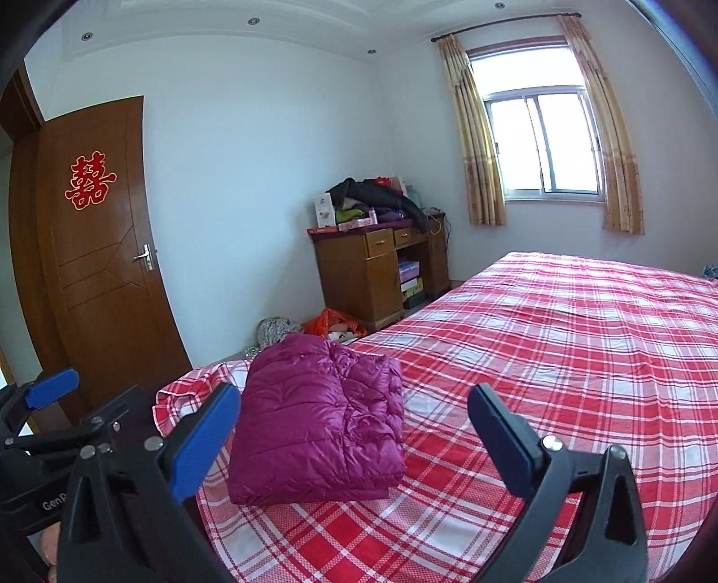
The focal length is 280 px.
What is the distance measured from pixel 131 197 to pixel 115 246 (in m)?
0.318

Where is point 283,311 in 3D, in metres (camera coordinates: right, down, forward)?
(-0.526, 0.036, 2.150)

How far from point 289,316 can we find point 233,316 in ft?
1.542

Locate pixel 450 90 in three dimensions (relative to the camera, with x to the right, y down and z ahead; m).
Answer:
(0.924, -1.986, 1.818)

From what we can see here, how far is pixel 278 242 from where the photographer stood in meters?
2.044

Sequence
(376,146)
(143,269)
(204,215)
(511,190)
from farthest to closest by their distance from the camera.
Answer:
1. (376,146)
2. (511,190)
3. (204,215)
4. (143,269)

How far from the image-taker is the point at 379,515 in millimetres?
242

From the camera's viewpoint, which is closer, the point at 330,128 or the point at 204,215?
the point at 204,215

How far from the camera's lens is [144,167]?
1324mm

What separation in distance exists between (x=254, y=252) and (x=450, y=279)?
1862 mm

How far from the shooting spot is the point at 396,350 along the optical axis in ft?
1.899

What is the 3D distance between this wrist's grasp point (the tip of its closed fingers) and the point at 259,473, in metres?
0.202

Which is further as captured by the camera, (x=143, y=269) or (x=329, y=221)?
(x=329, y=221)

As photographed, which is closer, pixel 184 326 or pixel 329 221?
pixel 184 326

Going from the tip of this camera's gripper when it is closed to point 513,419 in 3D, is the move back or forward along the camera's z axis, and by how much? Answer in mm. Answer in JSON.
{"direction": "back", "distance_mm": 44}

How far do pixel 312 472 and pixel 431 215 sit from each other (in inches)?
95.28

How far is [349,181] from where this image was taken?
205.0 cm

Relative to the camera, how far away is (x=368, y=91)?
232.8 centimetres

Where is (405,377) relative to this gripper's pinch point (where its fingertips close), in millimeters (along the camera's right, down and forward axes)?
(101, 91, 356)

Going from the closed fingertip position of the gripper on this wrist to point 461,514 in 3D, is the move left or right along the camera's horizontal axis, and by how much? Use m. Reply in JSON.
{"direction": "right", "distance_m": 0.118}

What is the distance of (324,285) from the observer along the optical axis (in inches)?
91.02

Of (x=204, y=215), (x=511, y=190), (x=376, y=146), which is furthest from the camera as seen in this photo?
(x=376, y=146)

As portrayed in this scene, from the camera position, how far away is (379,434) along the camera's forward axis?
0.937 feet

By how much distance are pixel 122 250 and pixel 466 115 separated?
110.99 inches

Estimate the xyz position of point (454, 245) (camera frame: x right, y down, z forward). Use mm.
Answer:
(1023, -607, 2510)

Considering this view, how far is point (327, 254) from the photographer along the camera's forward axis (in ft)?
7.057

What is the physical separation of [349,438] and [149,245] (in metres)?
1.695
